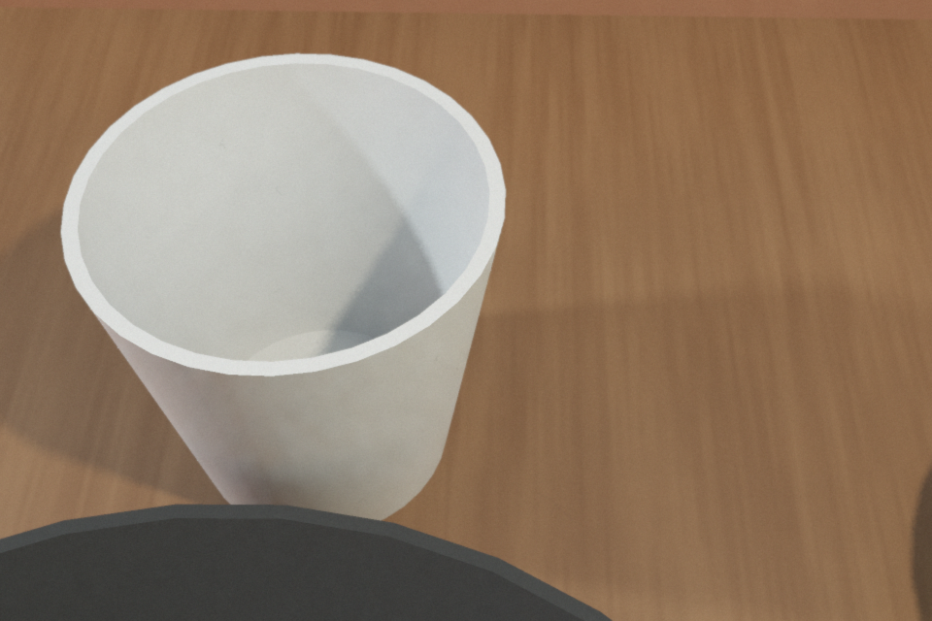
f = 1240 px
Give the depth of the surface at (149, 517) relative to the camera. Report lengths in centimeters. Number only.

23.3

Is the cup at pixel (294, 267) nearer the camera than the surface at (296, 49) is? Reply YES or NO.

YES

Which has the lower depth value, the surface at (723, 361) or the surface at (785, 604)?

surface at (785, 604)

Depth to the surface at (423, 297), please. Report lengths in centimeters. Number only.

28.9

